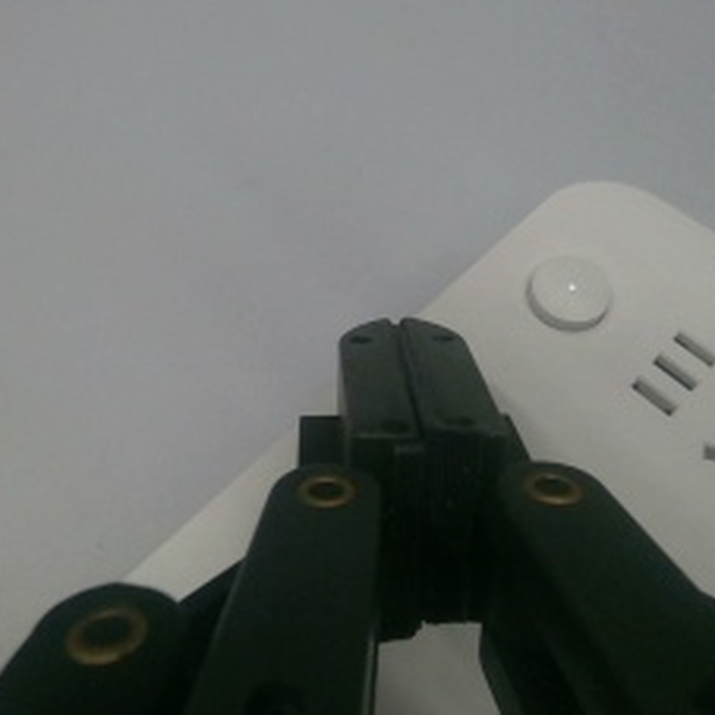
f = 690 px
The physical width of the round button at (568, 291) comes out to 15 mm.
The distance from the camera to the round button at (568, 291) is 122 mm.
